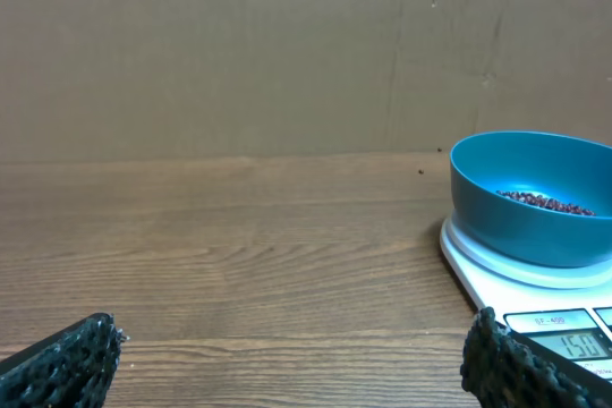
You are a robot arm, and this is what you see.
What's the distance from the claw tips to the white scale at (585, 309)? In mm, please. 298 millimeters
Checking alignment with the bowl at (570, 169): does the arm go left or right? right
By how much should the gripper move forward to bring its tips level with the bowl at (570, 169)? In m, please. 0.283 meters
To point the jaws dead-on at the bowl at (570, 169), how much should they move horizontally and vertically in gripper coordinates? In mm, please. right: 280 millimeters / down: 60 millimeters
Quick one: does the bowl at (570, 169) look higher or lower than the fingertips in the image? higher
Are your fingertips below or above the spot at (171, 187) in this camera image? below
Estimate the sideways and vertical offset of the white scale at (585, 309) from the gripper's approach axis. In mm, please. right: 225 millimeters / down: 127 millimeters
